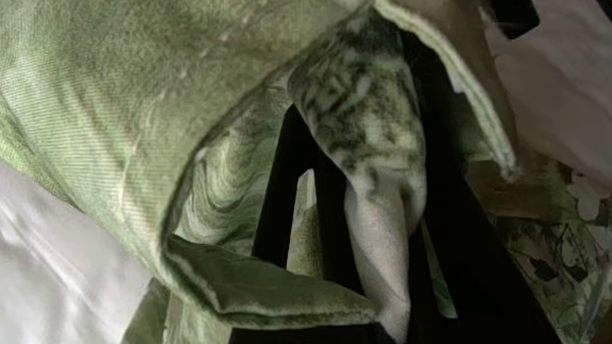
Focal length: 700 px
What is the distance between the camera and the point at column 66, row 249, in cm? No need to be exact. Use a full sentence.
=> In camera coordinates, the point at column 66, row 249 has a depth of 46 centimeters.
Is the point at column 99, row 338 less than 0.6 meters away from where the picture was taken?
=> Yes.
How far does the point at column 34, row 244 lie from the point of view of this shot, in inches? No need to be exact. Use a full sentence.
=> In this image, the depth of the point at column 34, row 244 is roughly 18 inches.
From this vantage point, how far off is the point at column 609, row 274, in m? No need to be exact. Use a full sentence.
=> In this image, the depth of the point at column 609, row 274 is roughly 0.59 meters.
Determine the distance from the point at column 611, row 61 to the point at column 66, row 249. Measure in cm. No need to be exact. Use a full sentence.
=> The 3D distance between the point at column 611, row 61 and the point at column 66, row 249 comes to 52 centimeters.
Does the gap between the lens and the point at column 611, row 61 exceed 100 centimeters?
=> No.
